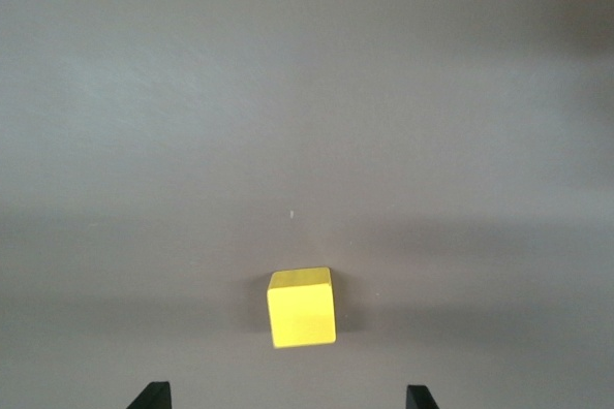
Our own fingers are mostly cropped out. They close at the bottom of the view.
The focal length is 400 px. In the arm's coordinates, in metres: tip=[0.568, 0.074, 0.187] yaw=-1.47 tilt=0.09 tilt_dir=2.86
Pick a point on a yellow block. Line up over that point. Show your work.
Yellow block: pixel (303, 306)
Spot straight below the gripper: (309, 288)
Error right in the picture ≈ -0.005 m
Error up in the picture ≈ -0.015 m
Picture right, in the arm's axes = (cos(yaw), sin(yaw)) = (cos(-1.47), sin(-1.47)) = (0.101, -0.995)
Picture up, in the arm's axes = (-sin(yaw), cos(yaw)) = (0.995, 0.101)
Move = error right × picture right + error up × picture up = -0.005 × (0.101, -0.995) + (-0.015) × (0.995, 0.101) = (-0.015, 0.003) m
Target = tip + move = (0.568, 0.074) + (-0.015, 0.003) = (0.553, 0.077) m
Distance to move = √((-0.015)² + 0.003²) = 0.015 m
Lined up to begin with (within 0.02 m)? 0.015 < 0.02, so yes
